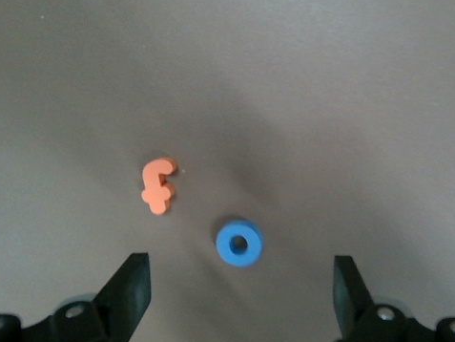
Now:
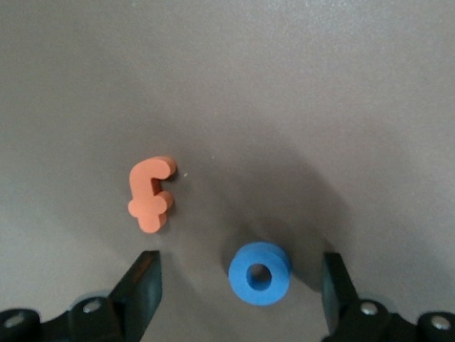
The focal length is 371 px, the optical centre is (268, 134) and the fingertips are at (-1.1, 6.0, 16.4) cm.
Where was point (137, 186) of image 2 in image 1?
[148, 180]
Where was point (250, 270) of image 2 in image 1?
[232, 240]
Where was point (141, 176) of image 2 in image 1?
[151, 172]
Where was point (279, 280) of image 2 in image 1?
[253, 247]
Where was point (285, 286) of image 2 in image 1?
[258, 251]
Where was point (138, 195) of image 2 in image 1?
[149, 186]
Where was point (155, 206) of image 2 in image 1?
[161, 194]
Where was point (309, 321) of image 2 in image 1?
[277, 279]
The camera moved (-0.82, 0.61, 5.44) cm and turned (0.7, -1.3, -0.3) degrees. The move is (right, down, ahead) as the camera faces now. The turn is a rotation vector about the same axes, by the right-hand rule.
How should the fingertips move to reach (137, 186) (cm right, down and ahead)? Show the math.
In image 1: (148, 180)
Lens distortion: small
Without the rotation = (148, 180) rotated by (-0.7, 1.3, 0.3) degrees = (157, 184)
Disparity in x = 157 - 137 = 20 px
Pixels from centre = 157 - 268 = -111 px
Depth = (focal length * move right - pixels from centre * move ahead) / disparity = (371 * (-0.82) - (-111) * 5.44) / 20 = (-304.22 - (-603.84)) / 20 = 299.62 / 20 = 15.0 cm
Right of the camera = (x - centre x) * depth / focal length = (137 - 268) * 15.0 / 371 = -5.3 cm
Down from the camera = (y - centre y) * depth / focal length = (186 - 134) * 15.0 / 371 = 2.1 cm
From the fingertips = (right, down, depth) - fingertips = (-5.3, 2.1, 15.0) - (-1.1, 6.0, 16.4) = (-4.2, -3.9, -1.4) cm
If I closed now, would that point be between the fingertips? no
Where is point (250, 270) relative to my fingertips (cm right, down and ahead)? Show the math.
In image 1: (232, 240)
Lens distortion: small
Without the rotation = (232, 240) rotated by (-0.7, 1.3, 0.3) degrees = (240, 245)
Disparity in y = 245 - 270 = -25 px
Pixels from centre = 245 - 134 = 111 px
Depth = (focal length * move down - pixels from centre * move ahead) / disparity = (371 * 0.61 - 111 * 5.44) / (-25) = (226.31 - 603.84) / (-25) = -377.53 / (-25) = 15.1 cm
Right of the camera = (x - centre x) * depth / focal length = (250 - 268) * 15.1 / 371 = -0.7 cm
Down from the camera = (y - centre y) * depth / focal length = (270 - 134) * 15.1 / 371 = 5.5 cm
From the fingertips = (right, down, depth) - fingertips = (-0.7, 5.5, 15.1) - (-1.1, 6.0, 16.4) = (0.4, -0.5, -1.3) cm
If I closed now, would that point be between the fingertips? yes
